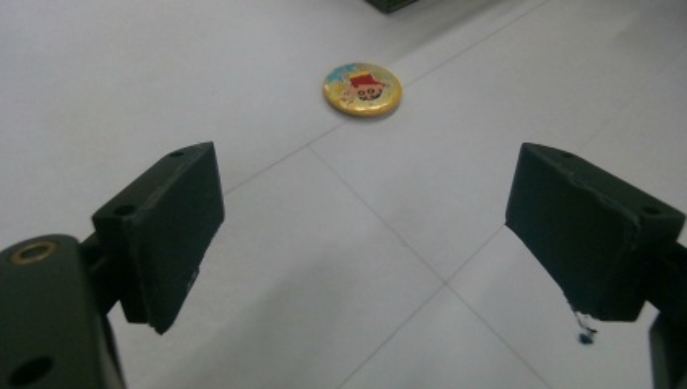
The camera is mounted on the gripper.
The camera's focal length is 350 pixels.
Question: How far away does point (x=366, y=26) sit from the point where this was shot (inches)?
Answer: about 9.2 in

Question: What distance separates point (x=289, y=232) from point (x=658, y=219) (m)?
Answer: about 0.122 m

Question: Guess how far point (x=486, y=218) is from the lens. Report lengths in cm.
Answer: about 16.3 cm

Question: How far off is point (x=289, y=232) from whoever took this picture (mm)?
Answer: about 153 mm

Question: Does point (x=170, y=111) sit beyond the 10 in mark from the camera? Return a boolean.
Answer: false

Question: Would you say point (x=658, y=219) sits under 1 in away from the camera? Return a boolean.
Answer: false

